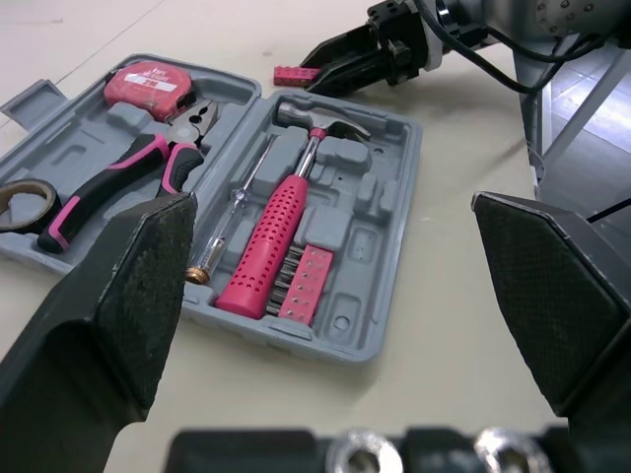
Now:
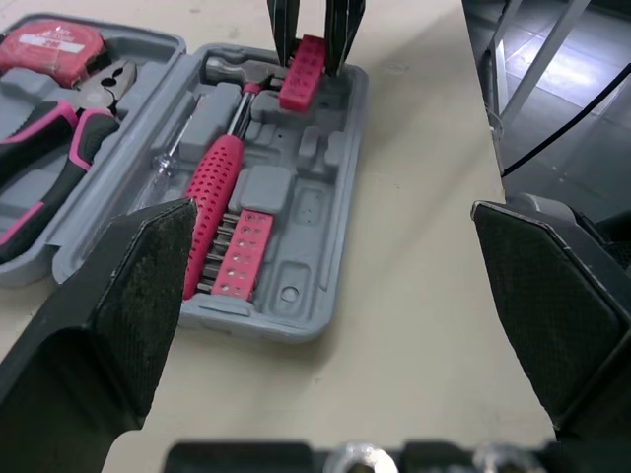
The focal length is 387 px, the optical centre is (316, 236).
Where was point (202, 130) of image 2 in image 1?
[274, 169]
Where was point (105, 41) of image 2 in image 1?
[192, 82]
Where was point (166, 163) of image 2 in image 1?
[241, 195]
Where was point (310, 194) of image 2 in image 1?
[363, 234]
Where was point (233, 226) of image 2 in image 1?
[298, 258]
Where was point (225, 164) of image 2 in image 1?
[293, 201]
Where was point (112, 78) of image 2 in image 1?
[198, 116]
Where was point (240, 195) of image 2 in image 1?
[304, 231]
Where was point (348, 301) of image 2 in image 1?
[394, 334]
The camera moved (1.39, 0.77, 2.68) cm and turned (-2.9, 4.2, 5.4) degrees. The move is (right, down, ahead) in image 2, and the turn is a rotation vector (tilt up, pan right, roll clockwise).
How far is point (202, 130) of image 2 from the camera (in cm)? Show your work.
Same point in image 1: (274, 169)
Lens distortion: small
Corrected for the turn = (274, 169) rotated by (2.9, -4.2, -5.4) degrees = (237, 153)
Disparity in x = 237 - 202 = 35 px
Pixels from centre = 237 - 316 = -79 px
Depth = (focal length × move right - pixels from centre × move ahead) / disparity = (387 × 1.39 - (-79) × 2.68) / 35 = (537.93 - (-211.72)) / 35 = 749.65 / 35 = 21.4 cm
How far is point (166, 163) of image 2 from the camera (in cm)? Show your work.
Same point in image 1: (241, 195)
Lens distortion: small
Corrected for the turn = (241, 195) rotated by (2.9, -4.2, -5.4) degrees = (206, 183)
Disparity in x = 206 - 166 = 40 px
Pixels from centre = 206 - 316 = -110 px
Depth = (focal length × move right - pixels from centre × move ahead) / disparity = (387 × 1.39 - (-110) × 2.68) / 40 = (537.93 - (-294.8)) / 40 = 832.73 / 40 = 20.8 cm
